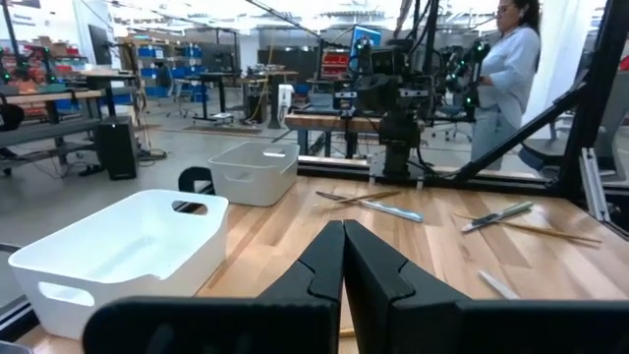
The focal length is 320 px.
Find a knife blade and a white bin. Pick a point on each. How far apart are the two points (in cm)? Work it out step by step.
Knife blade: pixel (523, 206), depth ~ 61.9 cm
White bin: pixel (254, 168), depth ~ 59.5 cm
Gap in the image plane ~ 52.7 cm
Depth gap = 61.9 - 59.5 = 2.4 cm
Straight-line distance = sqrt(gap in the image plane**2 + depth gap**2) = sqrt(52.7**2 + 2.4**2) = 52.8 cm
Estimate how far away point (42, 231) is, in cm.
223.5
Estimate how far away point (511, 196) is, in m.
0.69
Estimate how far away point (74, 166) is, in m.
3.56
